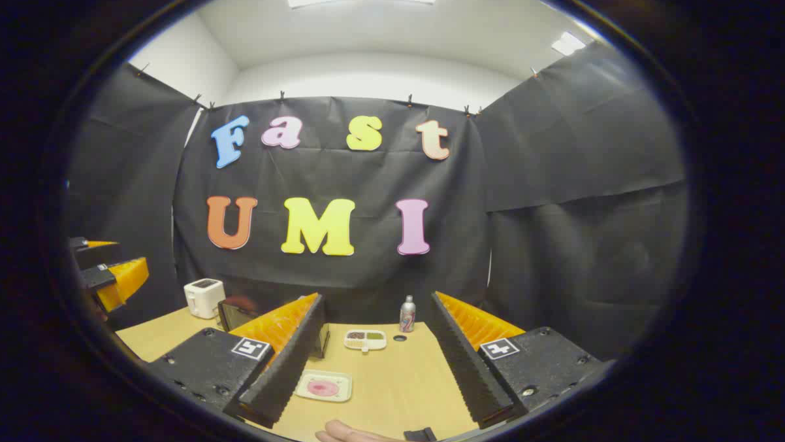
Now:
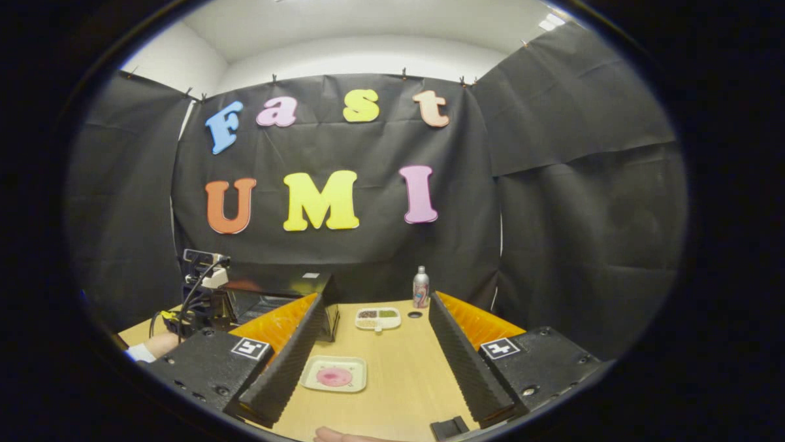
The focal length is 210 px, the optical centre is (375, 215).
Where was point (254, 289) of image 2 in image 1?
[250, 306]
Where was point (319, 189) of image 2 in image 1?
[318, 216]
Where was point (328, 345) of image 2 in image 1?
[318, 361]
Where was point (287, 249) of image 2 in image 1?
[284, 269]
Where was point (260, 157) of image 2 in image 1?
[263, 178]
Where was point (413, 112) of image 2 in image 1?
[415, 143]
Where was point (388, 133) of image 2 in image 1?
[389, 164]
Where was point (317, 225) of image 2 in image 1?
[313, 249]
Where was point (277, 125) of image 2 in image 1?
[281, 147]
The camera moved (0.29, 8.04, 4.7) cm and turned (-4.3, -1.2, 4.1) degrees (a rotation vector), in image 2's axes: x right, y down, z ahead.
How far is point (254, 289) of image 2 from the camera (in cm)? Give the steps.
Same point in image 1: (250, 306)
Lens distortion: too large to triangulate
Depth ≈ 50.2 cm
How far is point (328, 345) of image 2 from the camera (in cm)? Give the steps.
Same point in image 1: (318, 361)
Lens distortion: too large to triangulate
Depth ≈ 49.5 cm
